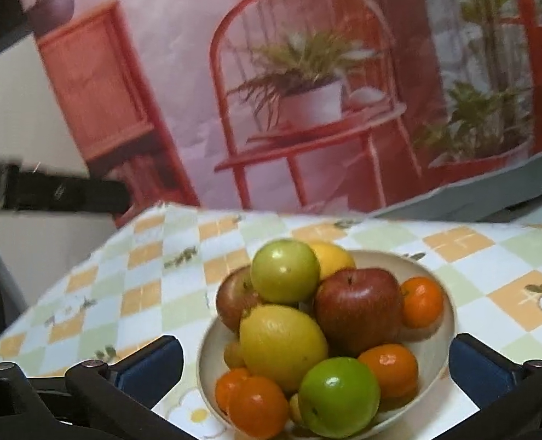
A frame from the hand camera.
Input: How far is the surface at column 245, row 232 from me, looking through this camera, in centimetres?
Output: 52.1 centimetres
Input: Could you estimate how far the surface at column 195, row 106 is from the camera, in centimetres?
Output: 84.4 centimetres
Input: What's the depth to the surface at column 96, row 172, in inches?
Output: 33.9 inches
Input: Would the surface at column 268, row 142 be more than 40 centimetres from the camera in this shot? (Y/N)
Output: Y
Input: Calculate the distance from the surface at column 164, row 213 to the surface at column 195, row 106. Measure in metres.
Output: 0.285 metres
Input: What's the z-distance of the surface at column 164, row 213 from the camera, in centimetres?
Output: 67.5 centimetres
